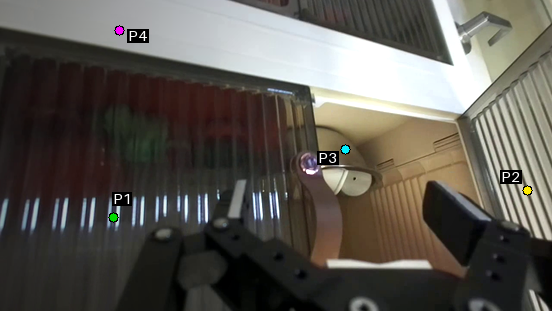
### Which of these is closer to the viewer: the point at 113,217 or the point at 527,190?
Looks like the point at 113,217.

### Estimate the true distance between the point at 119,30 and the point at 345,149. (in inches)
Approximately 11.7 in.

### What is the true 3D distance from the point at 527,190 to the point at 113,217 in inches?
The distance is about 12.8 in.

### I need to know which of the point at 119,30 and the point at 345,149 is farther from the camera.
It would be the point at 345,149.

